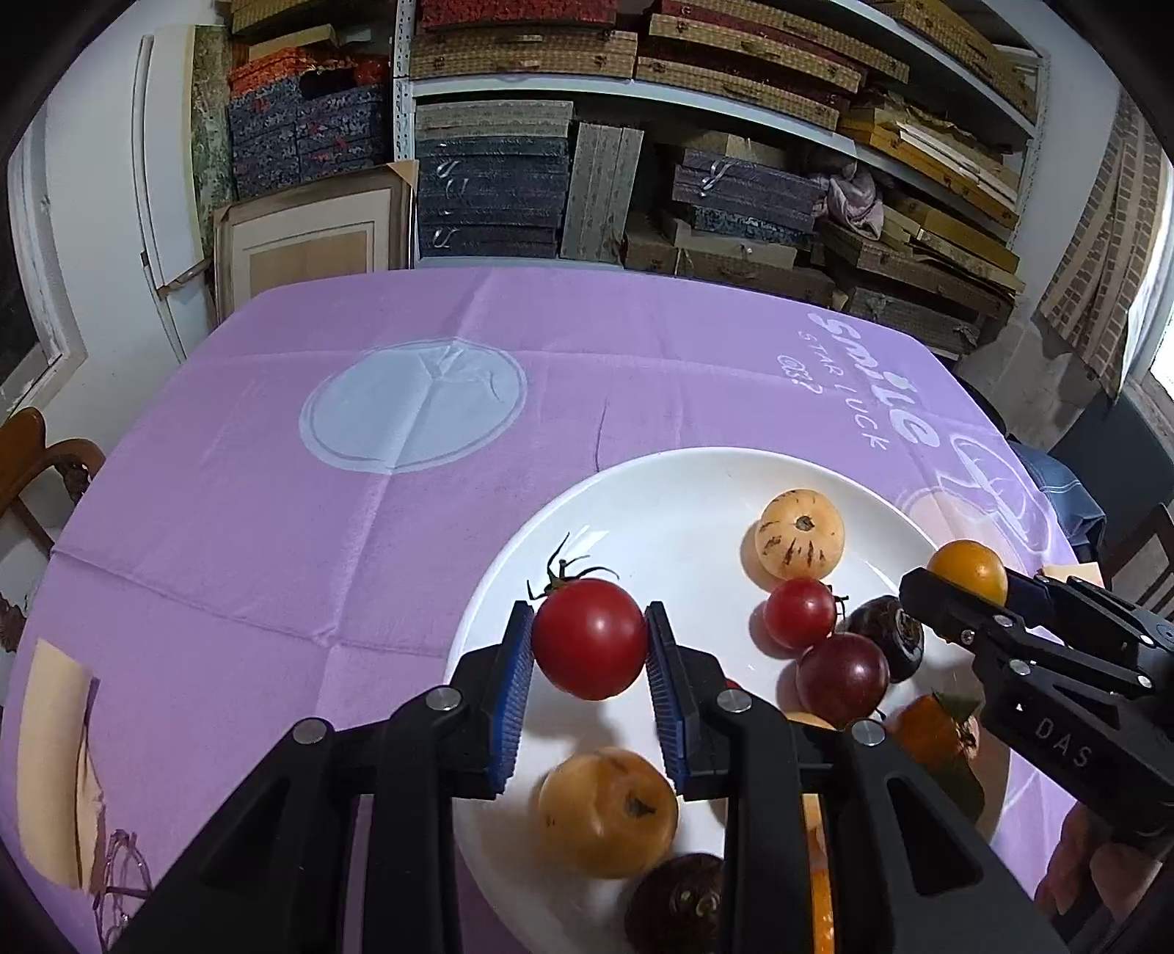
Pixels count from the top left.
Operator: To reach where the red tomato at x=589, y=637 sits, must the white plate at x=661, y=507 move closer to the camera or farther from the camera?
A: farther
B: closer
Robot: B
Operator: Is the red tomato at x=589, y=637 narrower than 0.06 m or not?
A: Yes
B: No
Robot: A
